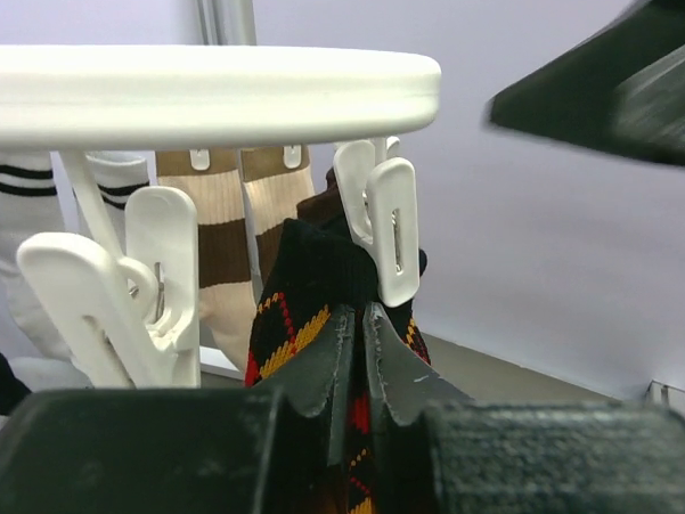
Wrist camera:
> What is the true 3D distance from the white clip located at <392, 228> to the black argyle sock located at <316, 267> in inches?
1.2
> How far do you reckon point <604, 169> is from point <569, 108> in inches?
16.2
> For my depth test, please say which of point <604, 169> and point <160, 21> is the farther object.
point <160, 21>
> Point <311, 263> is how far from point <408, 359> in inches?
2.6
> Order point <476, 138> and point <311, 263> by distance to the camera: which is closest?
point <311, 263>
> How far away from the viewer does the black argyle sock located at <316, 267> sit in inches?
5.9
